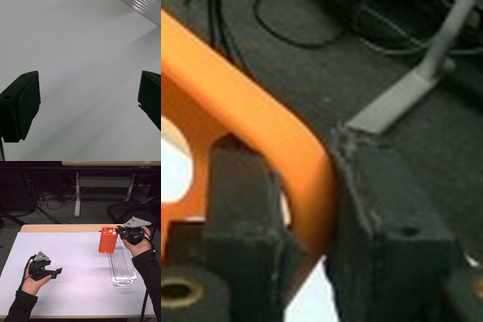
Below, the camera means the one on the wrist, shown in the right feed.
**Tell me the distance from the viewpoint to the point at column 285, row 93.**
1.61 m

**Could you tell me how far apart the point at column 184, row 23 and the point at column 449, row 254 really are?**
1.67 m

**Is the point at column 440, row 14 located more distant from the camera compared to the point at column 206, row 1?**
yes

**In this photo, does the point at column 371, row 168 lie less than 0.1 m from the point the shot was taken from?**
yes

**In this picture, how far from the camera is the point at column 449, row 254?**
0.07 m

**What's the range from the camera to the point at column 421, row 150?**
1.61 m

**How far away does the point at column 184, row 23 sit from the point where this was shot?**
1.67 m

